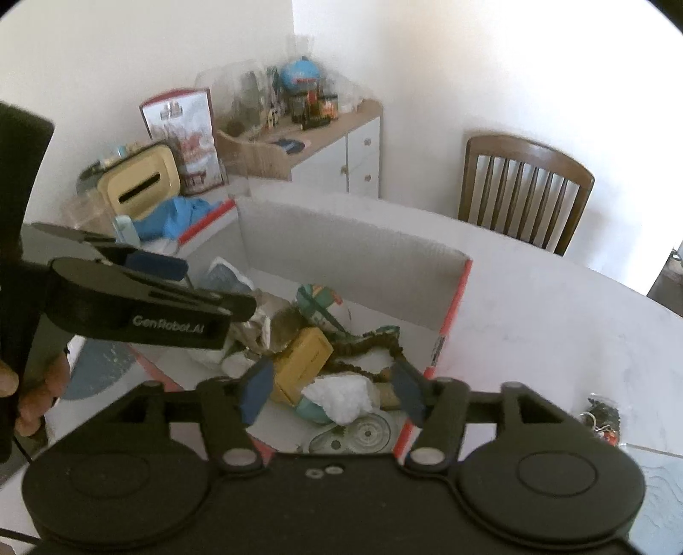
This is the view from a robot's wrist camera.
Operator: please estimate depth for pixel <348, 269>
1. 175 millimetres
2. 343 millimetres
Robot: 2
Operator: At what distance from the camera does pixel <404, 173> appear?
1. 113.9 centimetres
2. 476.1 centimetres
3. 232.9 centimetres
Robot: 1
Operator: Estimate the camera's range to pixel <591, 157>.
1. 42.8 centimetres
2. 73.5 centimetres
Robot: 2
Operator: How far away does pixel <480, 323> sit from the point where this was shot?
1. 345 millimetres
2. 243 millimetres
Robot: 1
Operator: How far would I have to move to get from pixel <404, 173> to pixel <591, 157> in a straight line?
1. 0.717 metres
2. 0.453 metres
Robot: 1
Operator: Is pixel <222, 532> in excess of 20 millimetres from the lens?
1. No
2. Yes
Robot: 2
